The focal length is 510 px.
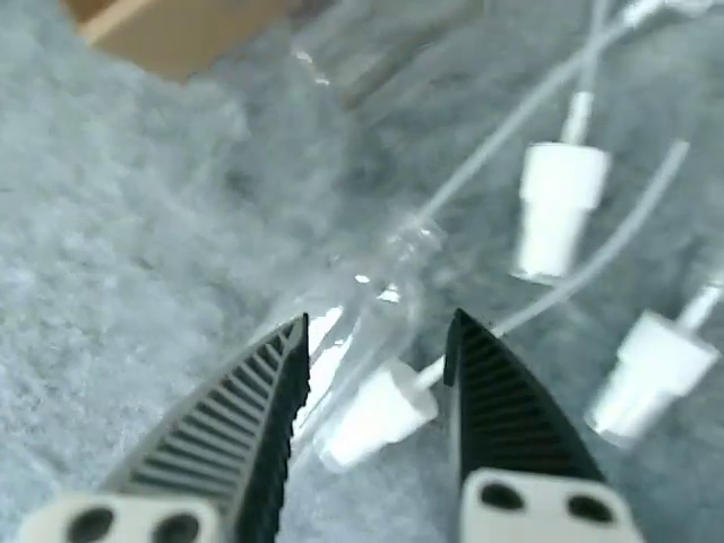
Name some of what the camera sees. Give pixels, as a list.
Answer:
- small clear bottle (378,290)

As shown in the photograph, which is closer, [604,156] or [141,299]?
[604,156]

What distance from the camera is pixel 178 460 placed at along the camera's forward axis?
0.086 meters

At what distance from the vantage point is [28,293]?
0.640 feet

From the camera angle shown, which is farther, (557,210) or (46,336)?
(46,336)

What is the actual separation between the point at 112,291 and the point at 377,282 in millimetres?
99

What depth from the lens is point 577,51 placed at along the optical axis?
154 mm

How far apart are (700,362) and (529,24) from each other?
0.112 metres

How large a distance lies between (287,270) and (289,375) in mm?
71

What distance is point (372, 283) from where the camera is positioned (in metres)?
0.175

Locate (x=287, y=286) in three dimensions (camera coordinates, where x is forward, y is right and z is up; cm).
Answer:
(18.0, -2.6, -0.4)

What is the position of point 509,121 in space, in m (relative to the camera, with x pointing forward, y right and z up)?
(0.160, 0.047, 0.048)

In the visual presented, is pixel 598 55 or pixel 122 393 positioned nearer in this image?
pixel 598 55

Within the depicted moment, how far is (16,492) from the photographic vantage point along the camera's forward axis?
211 mm

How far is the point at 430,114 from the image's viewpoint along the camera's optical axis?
0.536 feet

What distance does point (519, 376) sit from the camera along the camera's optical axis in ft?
0.344

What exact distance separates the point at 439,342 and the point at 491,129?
0.236ft

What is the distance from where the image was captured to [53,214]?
0.616 feet
